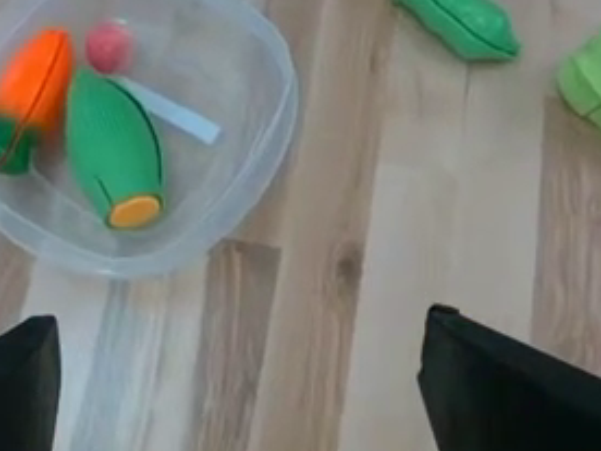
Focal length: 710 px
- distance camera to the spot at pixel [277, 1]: 43.9 cm
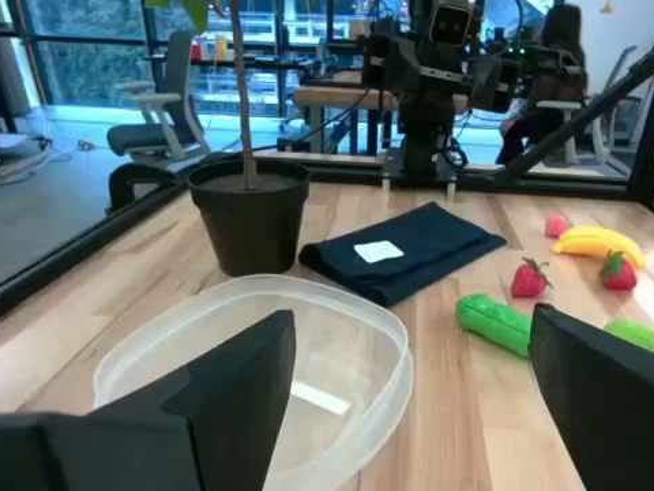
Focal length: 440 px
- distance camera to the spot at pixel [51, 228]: 274.3 cm
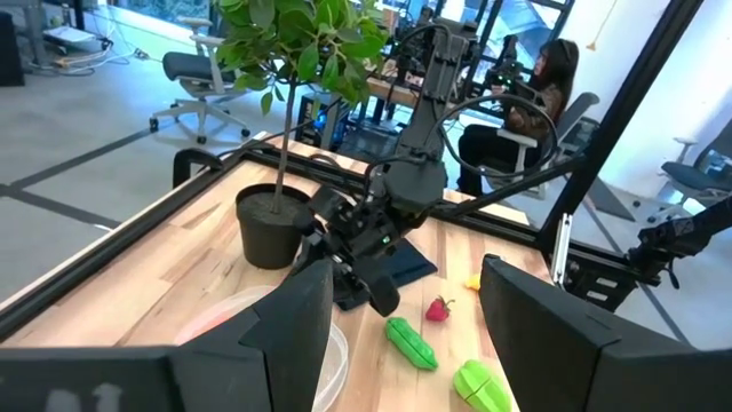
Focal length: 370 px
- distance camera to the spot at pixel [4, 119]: 233.7 cm
